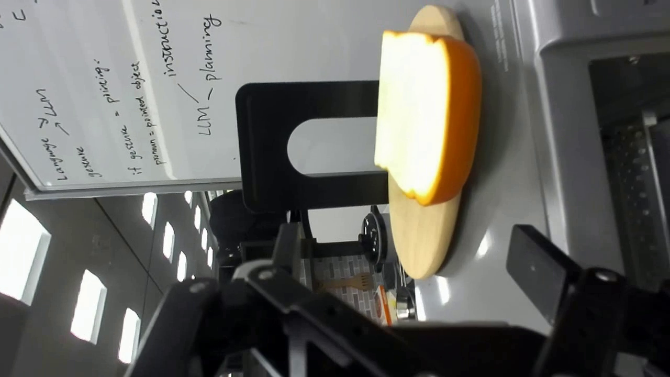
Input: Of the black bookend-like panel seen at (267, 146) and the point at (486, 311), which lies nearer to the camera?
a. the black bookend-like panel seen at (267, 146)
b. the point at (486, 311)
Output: b. the point at (486, 311)
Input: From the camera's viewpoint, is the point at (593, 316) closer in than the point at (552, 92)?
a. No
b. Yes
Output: b. Yes
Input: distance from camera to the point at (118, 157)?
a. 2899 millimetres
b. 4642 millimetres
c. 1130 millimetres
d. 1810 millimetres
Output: c. 1130 millimetres
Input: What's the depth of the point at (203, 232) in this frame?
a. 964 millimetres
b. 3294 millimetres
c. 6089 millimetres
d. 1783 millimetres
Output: c. 6089 millimetres
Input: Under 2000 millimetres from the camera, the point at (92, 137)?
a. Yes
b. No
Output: a. Yes
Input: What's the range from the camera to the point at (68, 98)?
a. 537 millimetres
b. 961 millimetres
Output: b. 961 millimetres
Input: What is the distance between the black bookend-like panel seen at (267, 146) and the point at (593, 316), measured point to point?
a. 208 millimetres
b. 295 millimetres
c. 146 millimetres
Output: b. 295 millimetres
